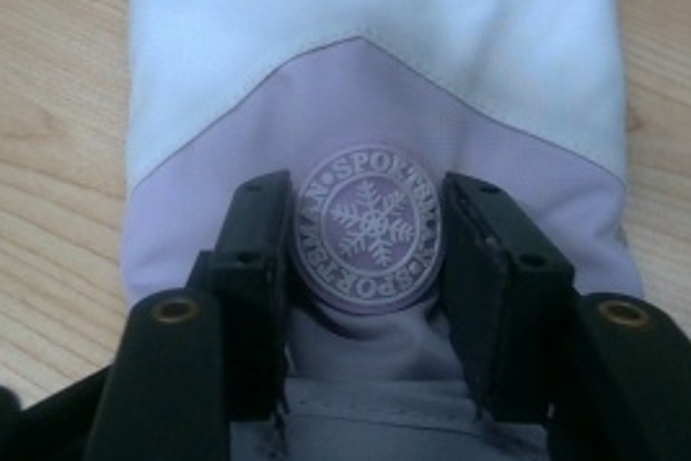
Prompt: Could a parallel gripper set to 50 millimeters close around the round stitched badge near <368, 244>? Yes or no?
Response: Yes.

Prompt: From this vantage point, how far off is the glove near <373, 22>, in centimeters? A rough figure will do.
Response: The depth is 11 centimeters.

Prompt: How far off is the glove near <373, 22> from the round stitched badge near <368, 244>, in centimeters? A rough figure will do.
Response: About 5 centimeters apart.

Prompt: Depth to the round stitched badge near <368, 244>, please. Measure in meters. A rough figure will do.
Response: Roughly 0.10 meters.

